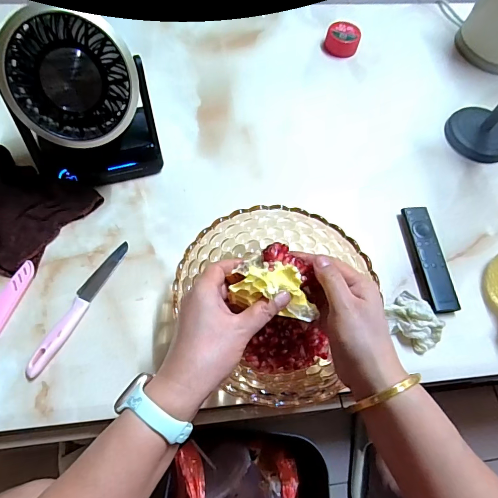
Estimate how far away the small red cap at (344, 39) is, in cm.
68.4
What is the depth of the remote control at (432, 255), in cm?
51.6
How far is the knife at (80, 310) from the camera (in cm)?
46.2
